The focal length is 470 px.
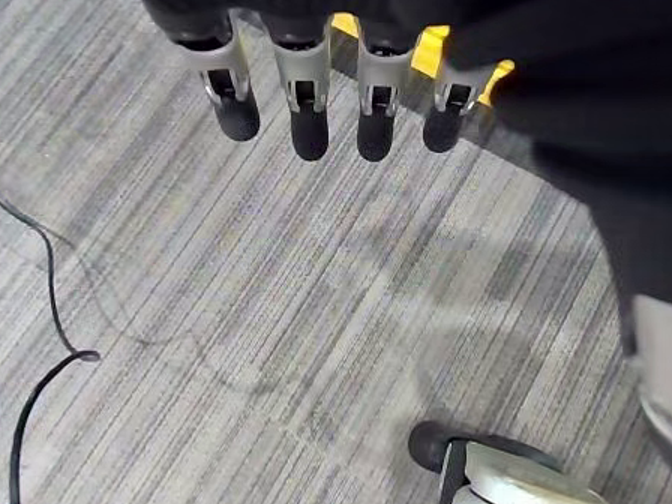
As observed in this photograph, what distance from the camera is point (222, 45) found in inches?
4.38

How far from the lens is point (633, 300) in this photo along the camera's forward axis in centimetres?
7.5

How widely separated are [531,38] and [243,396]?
626mm

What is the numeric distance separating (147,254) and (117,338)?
0.12 metres

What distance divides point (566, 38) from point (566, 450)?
0.65m

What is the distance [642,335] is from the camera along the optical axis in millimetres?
79

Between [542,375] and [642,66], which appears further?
[542,375]

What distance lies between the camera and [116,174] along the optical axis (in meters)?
0.71

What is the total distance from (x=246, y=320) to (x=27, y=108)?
51.2cm

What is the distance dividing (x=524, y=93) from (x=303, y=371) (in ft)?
1.95

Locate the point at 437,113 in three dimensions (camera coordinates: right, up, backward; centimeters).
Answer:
(3.6, 4.9, -16.0)

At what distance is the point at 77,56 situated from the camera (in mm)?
768

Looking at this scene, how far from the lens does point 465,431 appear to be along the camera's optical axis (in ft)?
1.92

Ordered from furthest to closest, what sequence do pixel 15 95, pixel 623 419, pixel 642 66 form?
pixel 15 95
pixel 623 419
pixel 642 66

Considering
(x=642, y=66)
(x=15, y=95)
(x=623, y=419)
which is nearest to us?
(x=642, y=66)

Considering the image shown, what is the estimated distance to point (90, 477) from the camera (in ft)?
2.02

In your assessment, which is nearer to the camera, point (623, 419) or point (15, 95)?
point (623, 419)

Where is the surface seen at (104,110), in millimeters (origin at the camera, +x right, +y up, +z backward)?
(-371, 229, -741)

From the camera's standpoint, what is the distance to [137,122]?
73.0cm

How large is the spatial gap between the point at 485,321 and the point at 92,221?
1.923 feet

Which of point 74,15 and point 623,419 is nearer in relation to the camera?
point 623,419

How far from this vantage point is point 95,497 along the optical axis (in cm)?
61.7

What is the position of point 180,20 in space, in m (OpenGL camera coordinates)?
(-0.029, 0.043, -0.085)
